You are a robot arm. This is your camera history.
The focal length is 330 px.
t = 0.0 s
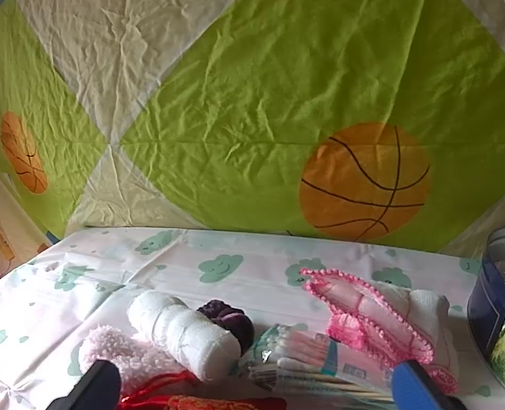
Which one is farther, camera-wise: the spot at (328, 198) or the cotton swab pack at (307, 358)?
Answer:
The spot at (328, 198).
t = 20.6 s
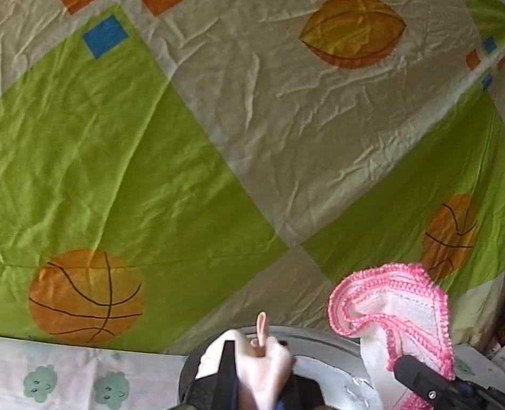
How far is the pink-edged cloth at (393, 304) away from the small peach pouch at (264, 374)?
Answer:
0.137 metres.
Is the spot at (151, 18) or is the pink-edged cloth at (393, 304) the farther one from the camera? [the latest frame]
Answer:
The spot at (151, 18).
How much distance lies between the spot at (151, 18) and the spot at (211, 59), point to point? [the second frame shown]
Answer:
0.081 metres.
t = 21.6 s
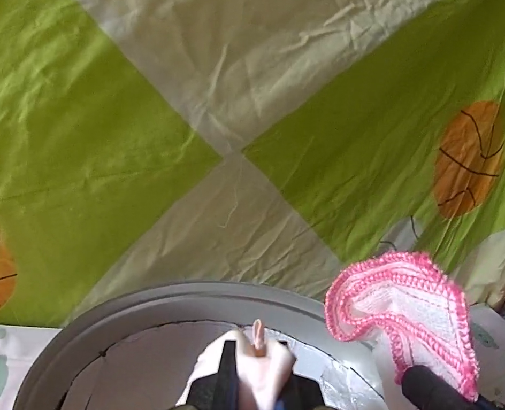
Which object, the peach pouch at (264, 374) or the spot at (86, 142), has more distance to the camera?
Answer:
The spot at (86, 142).
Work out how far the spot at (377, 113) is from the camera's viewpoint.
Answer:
0.289 metres.
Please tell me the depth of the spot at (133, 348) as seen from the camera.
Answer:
0.242 metres.
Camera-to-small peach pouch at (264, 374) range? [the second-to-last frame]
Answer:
0.087 metres.
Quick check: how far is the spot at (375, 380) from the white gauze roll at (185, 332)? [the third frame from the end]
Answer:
0.114 metres.
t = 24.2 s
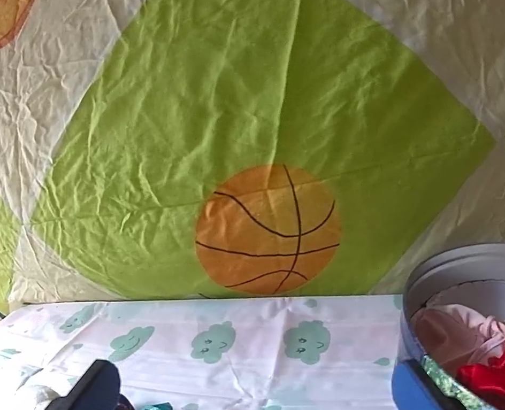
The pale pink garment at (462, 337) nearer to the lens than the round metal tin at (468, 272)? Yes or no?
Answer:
Yes.
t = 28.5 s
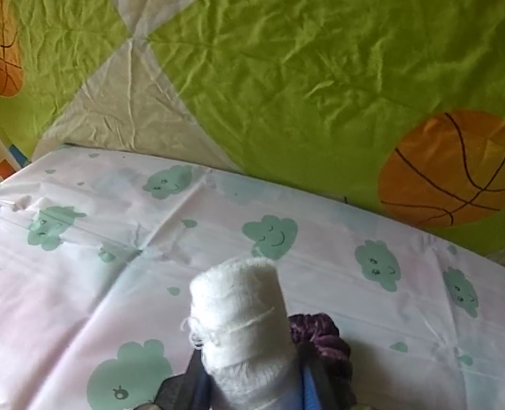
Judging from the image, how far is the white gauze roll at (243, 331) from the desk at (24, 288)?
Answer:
0.173 metres.
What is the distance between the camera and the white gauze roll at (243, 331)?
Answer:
0.091 metres.
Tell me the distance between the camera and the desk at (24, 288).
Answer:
0.175 metres.
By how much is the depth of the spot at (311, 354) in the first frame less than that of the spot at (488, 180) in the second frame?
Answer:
0.317 metres.
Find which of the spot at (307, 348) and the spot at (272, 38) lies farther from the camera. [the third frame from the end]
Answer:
The spot at (307, 348).
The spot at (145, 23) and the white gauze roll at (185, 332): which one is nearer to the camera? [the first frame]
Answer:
The white gauze roll at (185, 332).
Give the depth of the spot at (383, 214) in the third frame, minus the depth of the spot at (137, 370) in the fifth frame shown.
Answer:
0.188 metres.
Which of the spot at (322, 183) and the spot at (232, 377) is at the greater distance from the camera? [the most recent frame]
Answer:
The spot at (322, 183).
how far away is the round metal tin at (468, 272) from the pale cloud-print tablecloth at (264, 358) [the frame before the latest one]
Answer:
0.230 metres.
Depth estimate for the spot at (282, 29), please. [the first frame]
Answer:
0.305 metres.
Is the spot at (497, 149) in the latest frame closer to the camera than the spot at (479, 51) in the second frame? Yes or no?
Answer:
Yes.
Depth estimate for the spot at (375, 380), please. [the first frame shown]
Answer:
0.153 metres.
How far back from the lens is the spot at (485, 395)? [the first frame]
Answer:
0.158 metres.
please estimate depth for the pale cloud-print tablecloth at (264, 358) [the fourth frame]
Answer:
0.261 metres.
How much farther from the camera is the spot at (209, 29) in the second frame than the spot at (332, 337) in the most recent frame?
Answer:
0.154 metres.
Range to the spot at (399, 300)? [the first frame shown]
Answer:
0.195 metres.
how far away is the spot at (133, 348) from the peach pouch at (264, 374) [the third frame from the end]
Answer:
0.197 metres.
